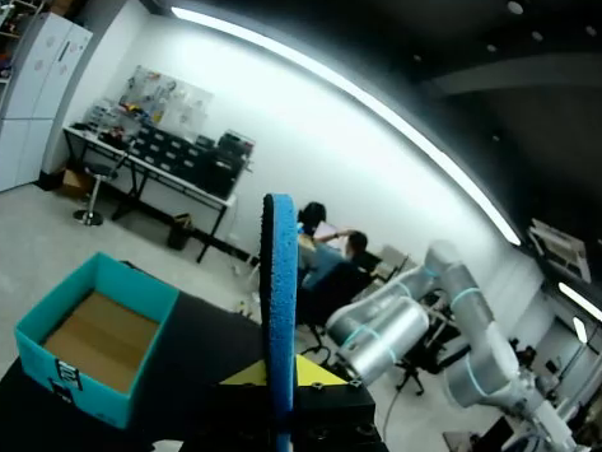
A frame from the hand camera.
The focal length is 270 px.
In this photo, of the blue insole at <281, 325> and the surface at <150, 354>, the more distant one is the surface at <150, 354>.
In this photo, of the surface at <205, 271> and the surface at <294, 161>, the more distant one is the surface at <294, 161>.
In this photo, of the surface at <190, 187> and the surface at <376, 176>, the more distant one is the surface at <376, 176>.
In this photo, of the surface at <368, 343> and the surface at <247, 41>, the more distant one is the surface at <247, 41>.
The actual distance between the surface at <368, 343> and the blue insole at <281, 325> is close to 0.43m.
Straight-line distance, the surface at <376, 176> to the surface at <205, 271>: 2.35m.
